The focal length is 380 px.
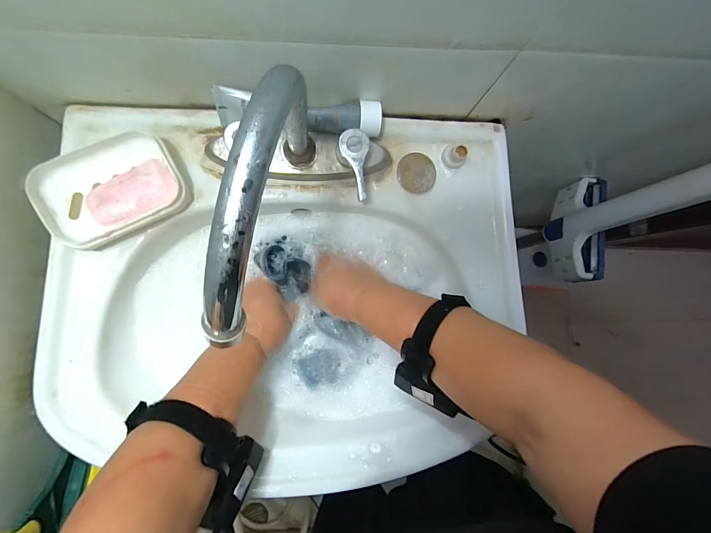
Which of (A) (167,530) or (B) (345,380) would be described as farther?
(B) (345,380)

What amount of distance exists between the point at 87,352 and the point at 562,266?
67.7 centimetres

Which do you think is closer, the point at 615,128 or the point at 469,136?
the point at 469,136

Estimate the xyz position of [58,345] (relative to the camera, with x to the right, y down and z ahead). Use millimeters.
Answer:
(-280, 75, 355)

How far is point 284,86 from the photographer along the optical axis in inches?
6.74

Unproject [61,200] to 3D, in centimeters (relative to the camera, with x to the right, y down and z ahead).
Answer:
(-26.2, -5.9, 33.6)

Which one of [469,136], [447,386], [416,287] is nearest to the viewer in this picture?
[447,386]

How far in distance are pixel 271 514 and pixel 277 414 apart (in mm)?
868

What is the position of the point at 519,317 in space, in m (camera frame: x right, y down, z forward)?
(0.177, 0.055, 0.405)

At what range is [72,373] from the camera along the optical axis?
359 mm

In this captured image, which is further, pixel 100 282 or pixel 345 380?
pixel 345 380

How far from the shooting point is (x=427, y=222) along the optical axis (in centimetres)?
41.4

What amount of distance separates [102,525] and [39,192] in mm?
273

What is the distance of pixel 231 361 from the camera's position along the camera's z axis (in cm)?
32.7

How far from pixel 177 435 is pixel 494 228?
349 millimetres

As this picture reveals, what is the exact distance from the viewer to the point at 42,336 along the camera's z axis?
1.150ft

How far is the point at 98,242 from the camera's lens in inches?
13.19

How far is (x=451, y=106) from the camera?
381 mm

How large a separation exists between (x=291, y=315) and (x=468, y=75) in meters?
0.300

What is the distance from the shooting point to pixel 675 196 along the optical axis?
44.1cm

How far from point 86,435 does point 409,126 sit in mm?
437

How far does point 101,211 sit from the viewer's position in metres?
0.346

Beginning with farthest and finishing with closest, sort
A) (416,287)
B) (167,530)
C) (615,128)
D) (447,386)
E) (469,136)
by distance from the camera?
(615,128), (416,287), (469,136), (447,386), (167,530)
